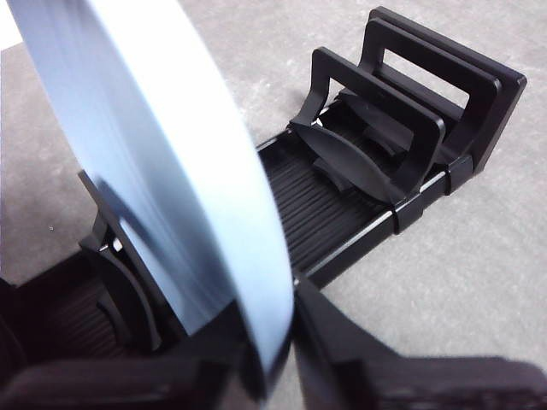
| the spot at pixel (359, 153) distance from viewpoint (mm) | 267 |
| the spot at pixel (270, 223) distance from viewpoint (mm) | 84 |
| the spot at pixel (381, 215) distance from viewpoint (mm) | 239 |
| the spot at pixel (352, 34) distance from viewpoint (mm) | 398 |
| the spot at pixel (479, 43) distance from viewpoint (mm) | 372 |
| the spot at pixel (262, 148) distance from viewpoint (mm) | 288 |
